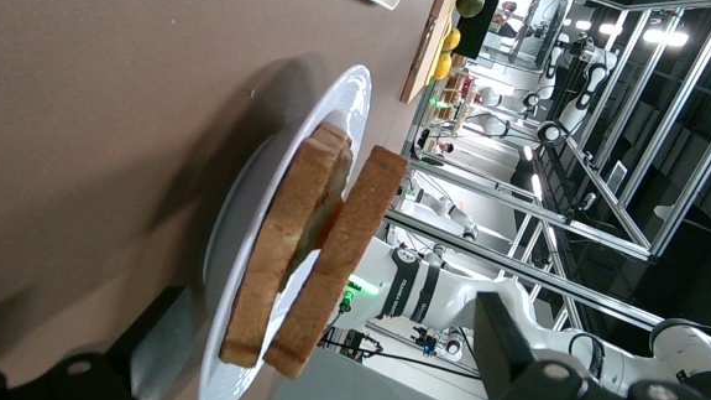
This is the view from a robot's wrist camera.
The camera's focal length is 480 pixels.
### How much length does the slice at (375, 188) have? (Unit: meters) A rough figure will do. Tell me briefly.
About 0.11 m, I think.

### How far is the plate at (226, 380) located from the slice at (375, 188)? (Unit: meters) A rough figure will do. Tell me briefly.
It's about 0.14 m.

### Which one is closer up, the slice at (375, 188) or the plate at (226, 380)? Tell me briefly.
The closer one is the slice.

